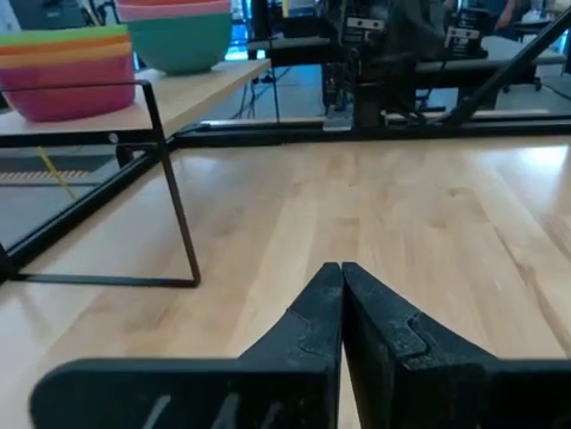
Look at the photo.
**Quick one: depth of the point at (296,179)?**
Looks like 55.7 cm.

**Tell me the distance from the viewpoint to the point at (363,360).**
The point at (363,360) sits about 7.7 cm away.

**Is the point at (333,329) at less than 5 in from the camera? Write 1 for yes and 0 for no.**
1

